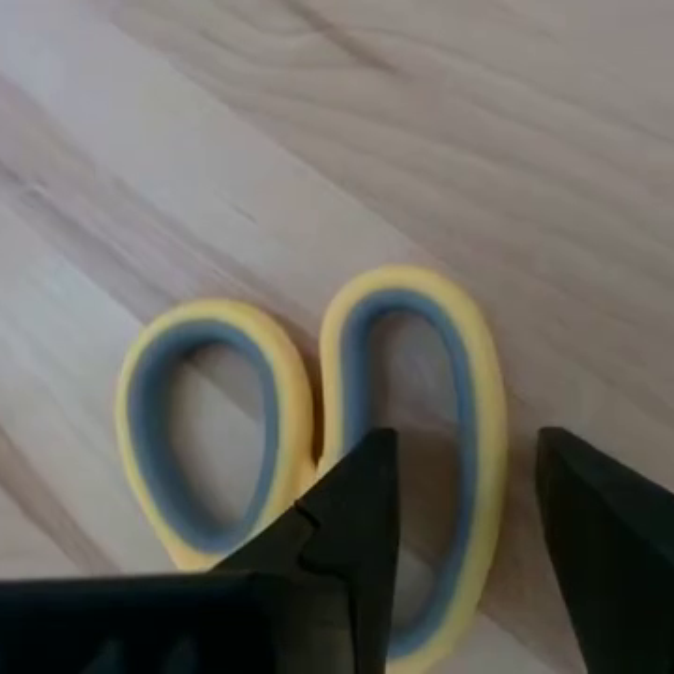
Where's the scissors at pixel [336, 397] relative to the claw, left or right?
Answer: left
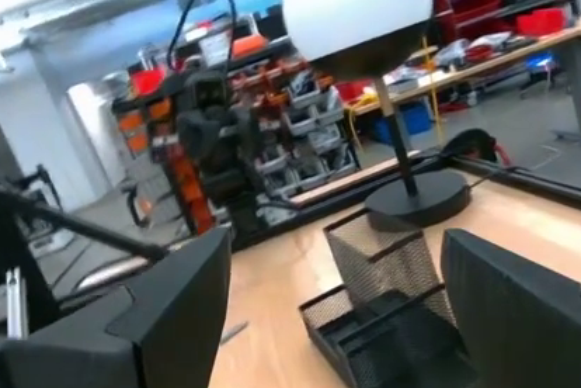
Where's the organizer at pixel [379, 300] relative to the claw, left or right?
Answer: right
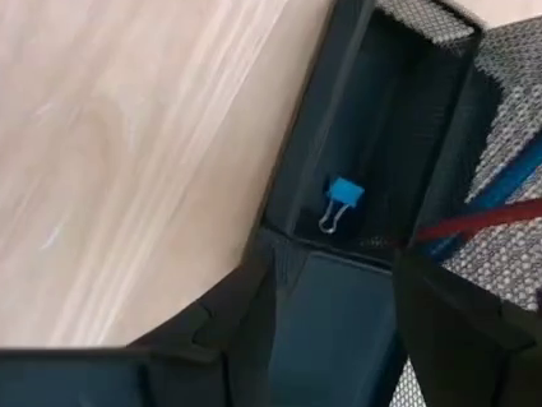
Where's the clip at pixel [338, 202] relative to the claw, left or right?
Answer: right
